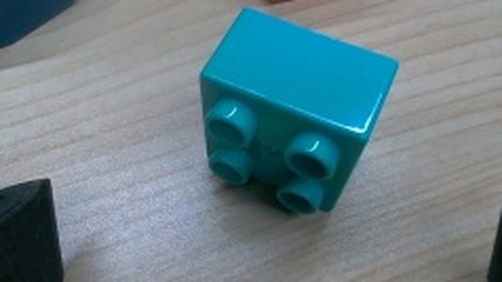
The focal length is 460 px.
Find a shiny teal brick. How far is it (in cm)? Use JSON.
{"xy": [296, 85], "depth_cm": 8.1}
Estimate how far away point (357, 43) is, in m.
0.13
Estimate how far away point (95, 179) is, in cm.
10.8
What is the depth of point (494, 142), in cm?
11.3
